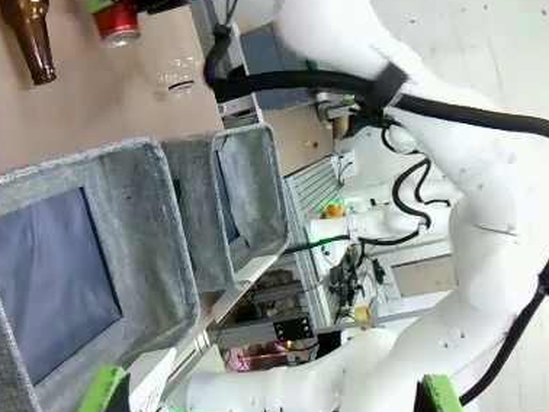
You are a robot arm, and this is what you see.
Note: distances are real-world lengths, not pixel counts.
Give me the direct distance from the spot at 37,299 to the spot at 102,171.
168 mm
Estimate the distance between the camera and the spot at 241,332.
2505 mm
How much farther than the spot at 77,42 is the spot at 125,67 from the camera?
98 mm
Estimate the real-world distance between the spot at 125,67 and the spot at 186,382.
568 mm
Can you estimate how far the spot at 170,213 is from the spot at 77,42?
261 mm
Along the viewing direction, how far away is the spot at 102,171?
568 mm
